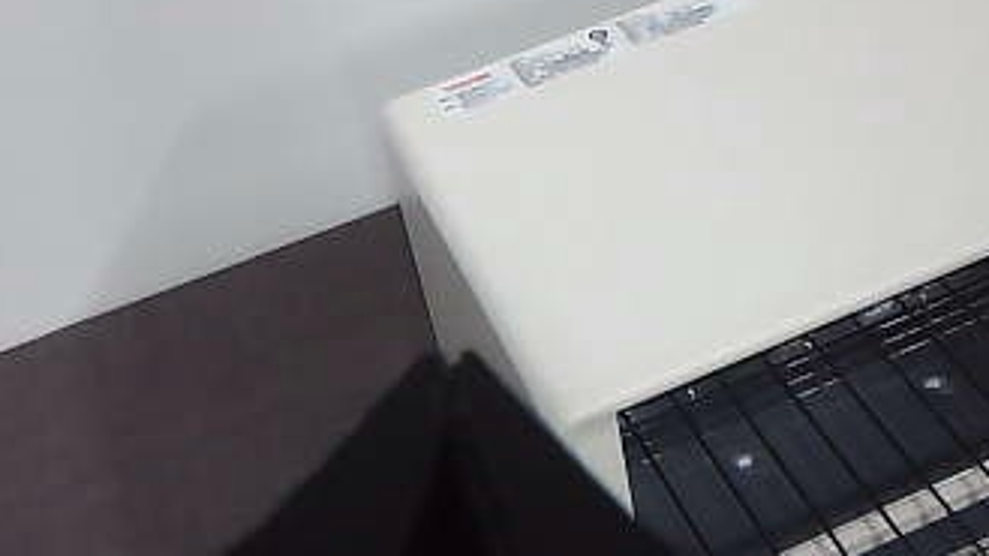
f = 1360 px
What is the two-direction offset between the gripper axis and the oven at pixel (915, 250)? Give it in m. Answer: 0.164 meters right; 0.139 meters down.
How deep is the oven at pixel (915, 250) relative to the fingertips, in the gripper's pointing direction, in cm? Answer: 33.1 centimeters.
